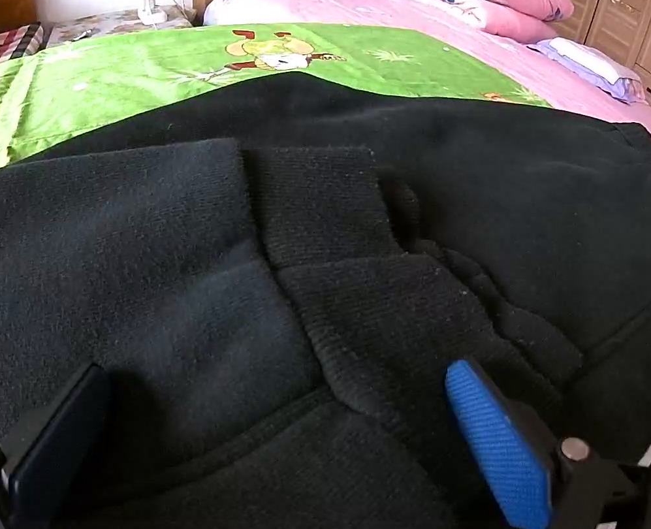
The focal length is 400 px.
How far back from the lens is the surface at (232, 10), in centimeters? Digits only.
102.4
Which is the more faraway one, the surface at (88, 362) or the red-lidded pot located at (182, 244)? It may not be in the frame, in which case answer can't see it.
can't see it
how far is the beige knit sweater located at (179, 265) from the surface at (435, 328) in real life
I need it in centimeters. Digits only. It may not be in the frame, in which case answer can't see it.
can't see it
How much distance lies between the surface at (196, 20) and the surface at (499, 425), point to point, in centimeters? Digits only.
157.3
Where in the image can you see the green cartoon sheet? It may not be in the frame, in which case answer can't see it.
(124, 87)
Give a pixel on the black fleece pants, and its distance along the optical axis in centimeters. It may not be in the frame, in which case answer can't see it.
(163, 283), 11.5 cm
